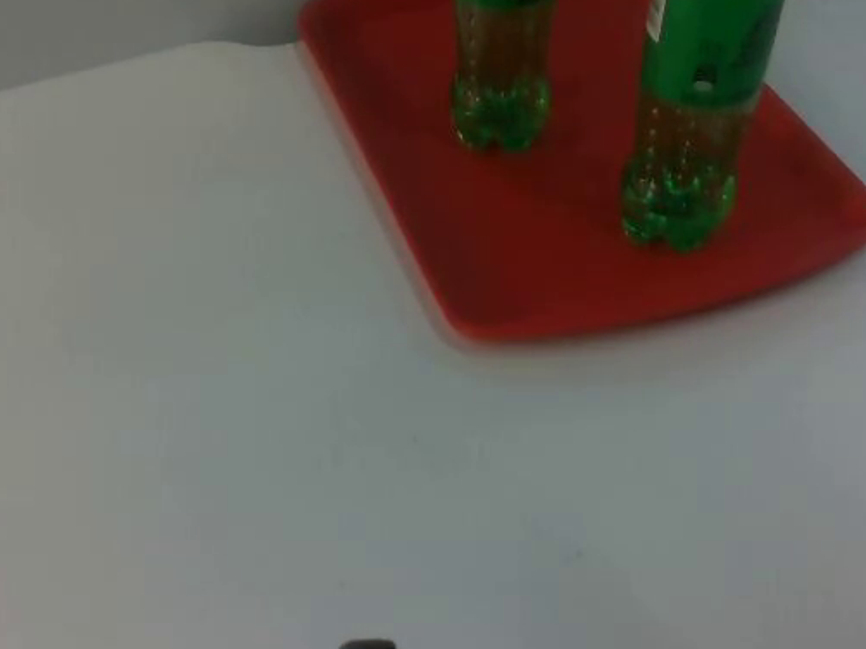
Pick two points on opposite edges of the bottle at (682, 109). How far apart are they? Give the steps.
Real span ≈ 5.3 cm
Opposite edges: (641, 102), (747, 122)
Span in the image = √((747 - 641)² + (122 - 102)²) = 108 px
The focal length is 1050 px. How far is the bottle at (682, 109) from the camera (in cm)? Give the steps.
Distance = focal length × real span / span in the image = 1050 × 5.3 / 108 = 51.5 cm
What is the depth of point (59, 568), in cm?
45.9
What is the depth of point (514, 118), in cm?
62.6
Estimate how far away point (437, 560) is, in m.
0.460
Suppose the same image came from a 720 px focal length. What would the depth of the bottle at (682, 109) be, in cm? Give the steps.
Distance = focal length × real span / span in the image = 720 × 5.3 / 108 = 35.3 cm
